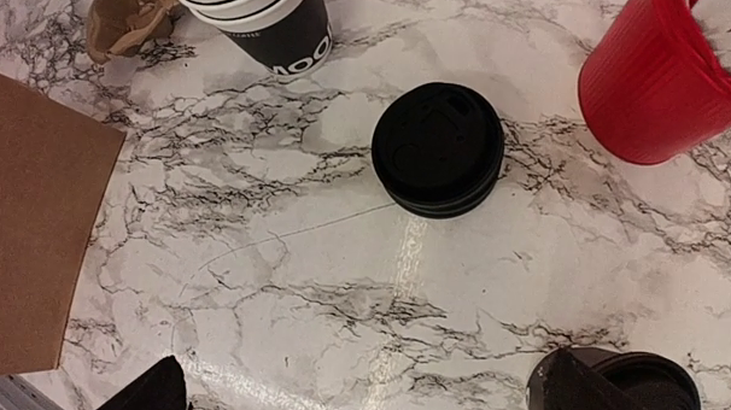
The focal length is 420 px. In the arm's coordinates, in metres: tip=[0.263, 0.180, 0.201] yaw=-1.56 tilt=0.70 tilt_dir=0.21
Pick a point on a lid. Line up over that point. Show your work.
Lid: at (437, 144)
Going straight down, the gripper lands at: (407, 311)
Offset right in the image ≈ 0.023 m
Offset up in the image ≈ 0.107 m
Image right, in the arm's axes = (cos(yaw), sin(yaw)) = (cos(-1.56), sin(-1.56)) = (0.011, -1.000)
Image up, in the arm's axes = (-sin(yaw), cos(yaw)) = (1.000, 0.011)
Move = offset right × image right + offset up × image up = 0.023 × (0.011, -1.000) + 0.107 × (1.000, 0.011) = (0.107, -0.022) m
New position = tip + move = (0.263, 0.180) + (0.107, -0.022) = (0.370, 0.158) m
Length of the move = √(0.107² + (-0.022)²) = 0.109 m
Already lined up (within 0.02 m)? 0.109 ≥ 0.02, so no
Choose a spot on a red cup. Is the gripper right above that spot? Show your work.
Red cup: at (656, 94)
Going straight down, the gripper lands at: (407, 311)
Offset right in the image ≈ 0.151 m
Offset up in the image ≈ 0.115 m
Image right, in the arm's axes = (cos(yaw), sin(yaw)) = (cos(-1.56), sin(-1.56)) = (0.011, -1.000)
Image up, in the arm's axes = (-sin(yaw), cos(yaw)) = (1.000, 0.011)
Move = offset right × image right + offset up × image up = 0.151 × (0.011, -1.000) + 0.115 × (1.000, 0.011) = (0.117, -0.150) m
New position = tip + move = (0.263, 0.180) + (0.117, -0.150) = (0.380, 0.030) m
Length of the move = √(0.117² + (-0.150)²) = 0.190 m
Lined up (within 0.02 m)? 0.190 ≥ 0.02, so no
